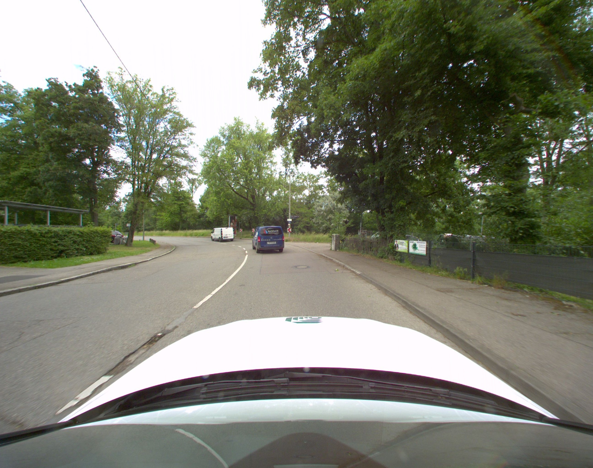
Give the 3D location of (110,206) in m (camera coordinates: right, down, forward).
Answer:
(-20.30, -2.72, 23.68)

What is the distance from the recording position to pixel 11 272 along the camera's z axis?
8.34m

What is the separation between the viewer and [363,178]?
38.1 ft

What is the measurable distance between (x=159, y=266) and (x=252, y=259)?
4.38 m

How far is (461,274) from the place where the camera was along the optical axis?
6.42 meters

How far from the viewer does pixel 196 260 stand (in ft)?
41.8

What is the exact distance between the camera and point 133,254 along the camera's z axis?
15219 millimetres

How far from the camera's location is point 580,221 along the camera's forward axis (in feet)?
35.2

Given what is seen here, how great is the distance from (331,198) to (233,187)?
16408mm

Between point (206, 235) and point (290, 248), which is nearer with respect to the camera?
point (290, 248)

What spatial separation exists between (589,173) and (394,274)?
72.0 feet

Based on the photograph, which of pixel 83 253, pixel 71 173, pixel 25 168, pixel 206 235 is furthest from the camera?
pixel 206 235

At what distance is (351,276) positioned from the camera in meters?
6.83

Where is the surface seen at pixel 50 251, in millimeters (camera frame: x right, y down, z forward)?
(-12808, 979, 11369)

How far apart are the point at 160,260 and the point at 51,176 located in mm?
15845

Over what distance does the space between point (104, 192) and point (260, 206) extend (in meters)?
21.5

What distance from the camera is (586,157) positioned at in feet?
53.6

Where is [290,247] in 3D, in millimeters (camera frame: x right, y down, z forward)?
(-878, 1220, 18862)

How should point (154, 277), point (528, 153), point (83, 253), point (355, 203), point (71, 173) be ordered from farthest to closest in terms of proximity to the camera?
point (71, 173), point (83, 253), point (355, 203), point (154, 277), point (528, 153)

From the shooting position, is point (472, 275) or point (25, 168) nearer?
point (472, 275)

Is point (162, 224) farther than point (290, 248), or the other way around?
point (162, 224)

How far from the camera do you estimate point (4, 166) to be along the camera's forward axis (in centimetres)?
1894

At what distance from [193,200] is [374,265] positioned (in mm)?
69958
